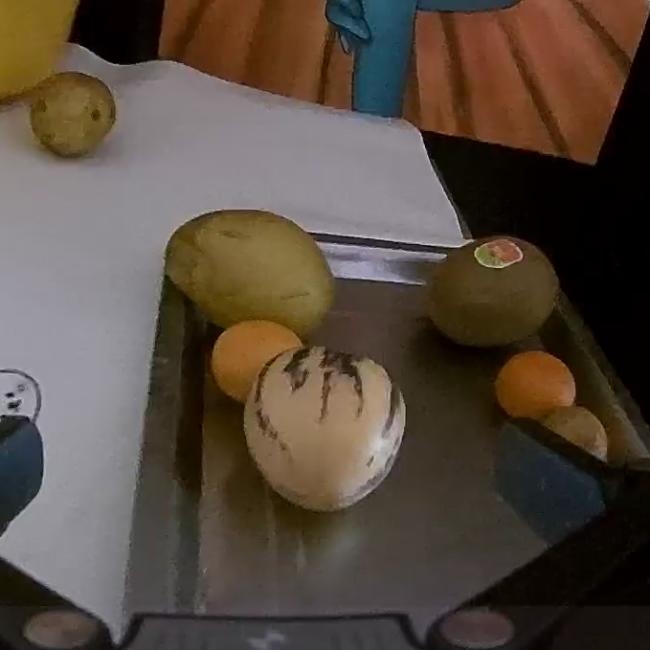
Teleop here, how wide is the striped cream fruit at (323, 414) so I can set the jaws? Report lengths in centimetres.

Approximately 5.1 cm

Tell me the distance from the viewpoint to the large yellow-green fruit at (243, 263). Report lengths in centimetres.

Approximately 28.0 cm

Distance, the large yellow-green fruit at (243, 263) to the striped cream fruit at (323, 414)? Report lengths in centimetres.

Approximately 8.5 cm

